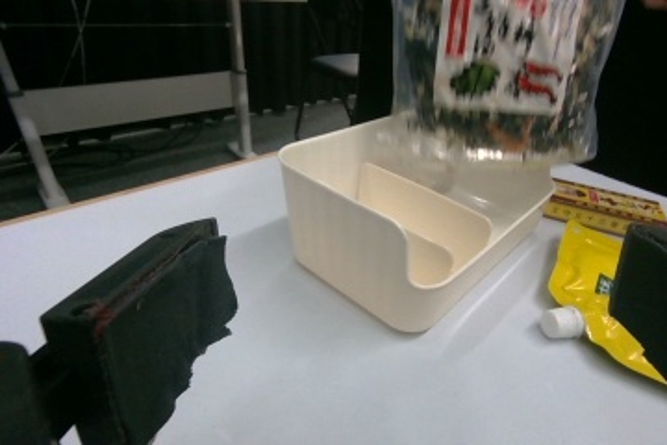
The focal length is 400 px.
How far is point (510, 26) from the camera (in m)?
0.279
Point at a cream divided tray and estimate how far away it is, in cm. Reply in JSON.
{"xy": [401, 240], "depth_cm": 22.0}
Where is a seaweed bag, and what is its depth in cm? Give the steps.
Location: (499, 60)
Edges: (395, 82), (597, 82)
Size in pixels = 597 - 395 = 202 px
True size ≈ 15.3 cm
Distance from the camera = focal length * true size / size in pixels = 400 * 15.3 / 202 = 30.3 cm
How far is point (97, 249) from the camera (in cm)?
31.0
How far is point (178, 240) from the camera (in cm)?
7.1
